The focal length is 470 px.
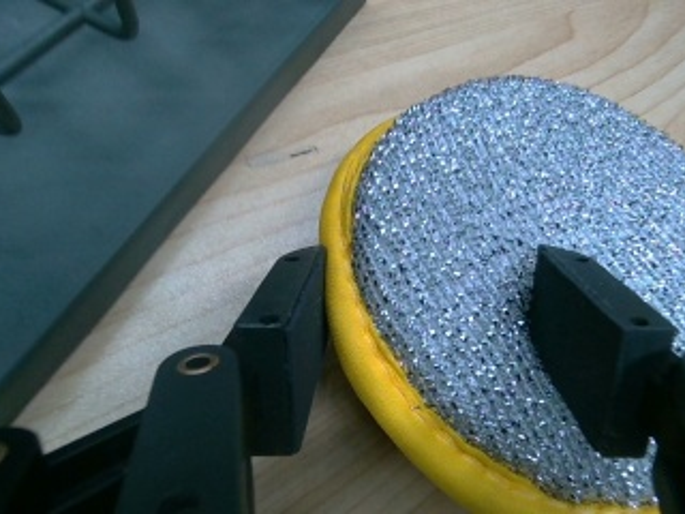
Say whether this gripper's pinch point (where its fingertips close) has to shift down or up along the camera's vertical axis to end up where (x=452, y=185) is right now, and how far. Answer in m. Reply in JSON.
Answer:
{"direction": "up", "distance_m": 0.022}

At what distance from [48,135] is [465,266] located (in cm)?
10.1

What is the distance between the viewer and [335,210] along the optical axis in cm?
9.9

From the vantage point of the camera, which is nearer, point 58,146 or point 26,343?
point 26,343

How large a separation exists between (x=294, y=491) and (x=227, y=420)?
5.4 cm

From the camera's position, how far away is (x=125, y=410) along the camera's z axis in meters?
0.103

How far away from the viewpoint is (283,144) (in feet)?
0.455

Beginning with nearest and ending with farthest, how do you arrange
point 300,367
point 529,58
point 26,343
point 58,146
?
1. point 300,367
2. point 26,343
3. point 58,146
4. point 529,58

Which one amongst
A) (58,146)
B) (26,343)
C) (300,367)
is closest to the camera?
(300,367)

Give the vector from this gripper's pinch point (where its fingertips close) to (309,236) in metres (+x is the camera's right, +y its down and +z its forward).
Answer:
(-0.029, -0.013, 0.014)

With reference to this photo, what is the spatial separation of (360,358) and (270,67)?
0.294ft

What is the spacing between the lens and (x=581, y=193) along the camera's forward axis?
9.6 centimetres

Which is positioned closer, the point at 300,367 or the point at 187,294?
the point at 300,367

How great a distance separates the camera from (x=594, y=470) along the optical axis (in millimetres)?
75

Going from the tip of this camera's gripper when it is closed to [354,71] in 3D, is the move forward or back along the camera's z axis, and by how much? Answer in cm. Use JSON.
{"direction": "forward", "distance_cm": 4.3}

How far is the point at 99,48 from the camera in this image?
0.128 m

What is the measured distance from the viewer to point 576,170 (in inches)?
3.85

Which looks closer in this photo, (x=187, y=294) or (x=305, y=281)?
(x=305, y=281)

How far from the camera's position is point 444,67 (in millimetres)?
161

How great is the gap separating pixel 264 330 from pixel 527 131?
0.073m

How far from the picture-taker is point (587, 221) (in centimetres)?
9.4

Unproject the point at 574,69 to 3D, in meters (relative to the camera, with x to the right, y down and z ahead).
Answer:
(0.089, -0.072, 0.170)

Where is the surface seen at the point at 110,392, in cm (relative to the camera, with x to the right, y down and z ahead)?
(-4.9, 2.9, 10.4)

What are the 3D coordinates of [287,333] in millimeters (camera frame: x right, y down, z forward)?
(-8, 11, 68)

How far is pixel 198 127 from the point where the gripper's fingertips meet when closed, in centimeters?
7.0

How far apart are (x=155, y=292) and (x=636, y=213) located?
0.112m

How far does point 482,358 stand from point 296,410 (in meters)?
0.034
